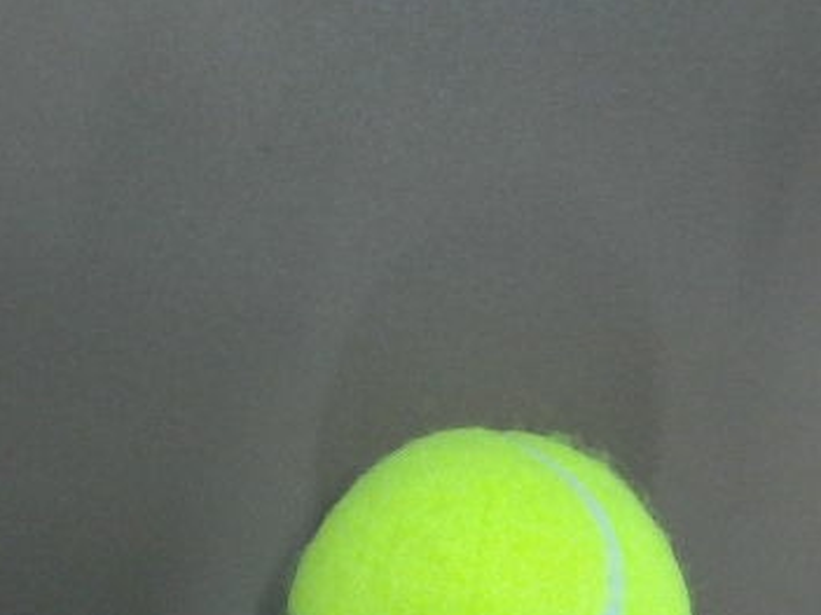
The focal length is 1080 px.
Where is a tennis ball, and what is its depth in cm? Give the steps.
Position in the image: (487, 583)
Edge pixels: (295, 576), (681, 576)
Apparent size = 681 - 295 = 386 px
Actual size ~ 6.1 cm
Depth = focal length * actual size / apparent size = 1080 * 6.1 / 386 = 17.1 cm
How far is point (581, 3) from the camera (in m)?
0.224
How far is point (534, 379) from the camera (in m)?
0.219
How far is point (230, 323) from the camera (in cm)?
21.2
